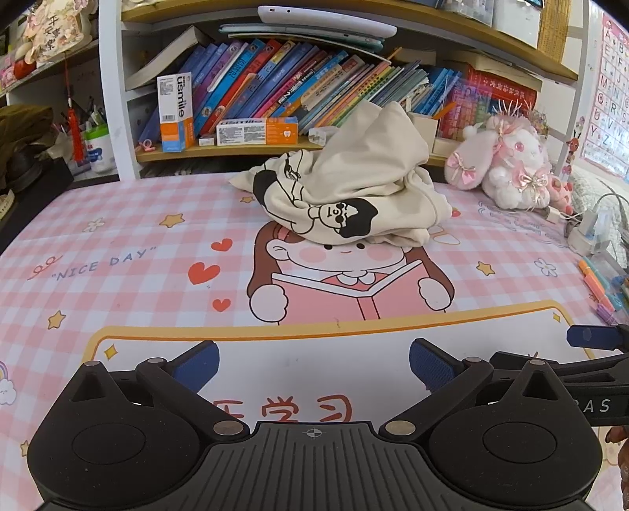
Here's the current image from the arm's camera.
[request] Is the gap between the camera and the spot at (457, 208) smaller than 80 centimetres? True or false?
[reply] True
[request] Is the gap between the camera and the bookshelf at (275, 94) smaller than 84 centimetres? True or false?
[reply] True
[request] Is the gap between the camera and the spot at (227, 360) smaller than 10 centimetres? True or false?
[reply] False
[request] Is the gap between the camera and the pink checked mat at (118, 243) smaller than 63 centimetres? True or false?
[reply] True
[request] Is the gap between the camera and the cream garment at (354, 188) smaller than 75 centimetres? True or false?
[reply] True
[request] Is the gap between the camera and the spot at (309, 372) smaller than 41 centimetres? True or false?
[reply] True
